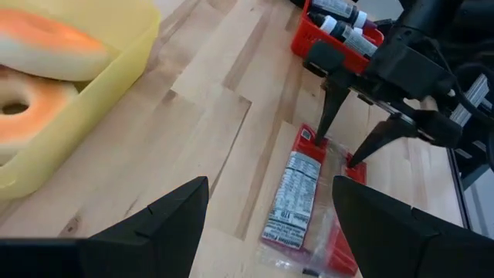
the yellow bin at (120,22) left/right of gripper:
left
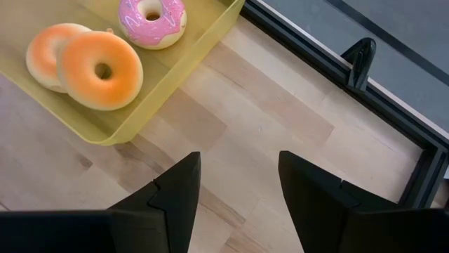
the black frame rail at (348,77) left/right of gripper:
right
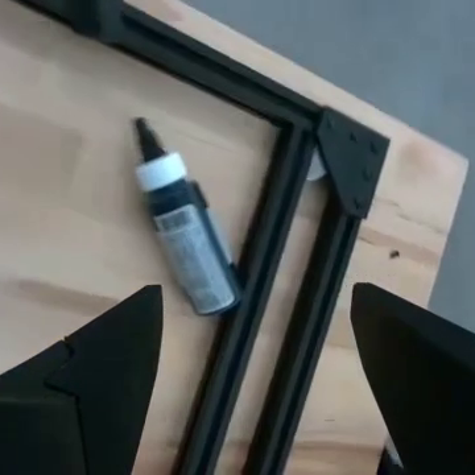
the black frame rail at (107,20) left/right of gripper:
left
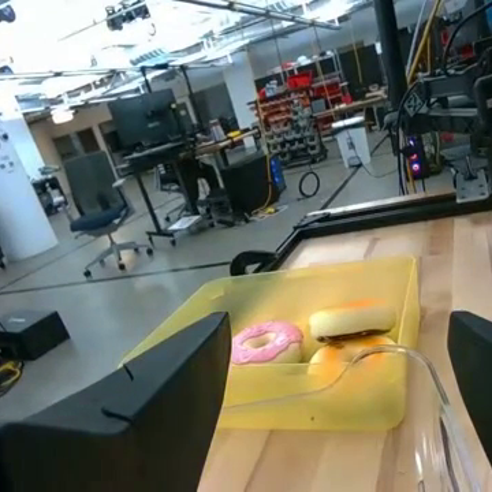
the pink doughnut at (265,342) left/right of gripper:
left
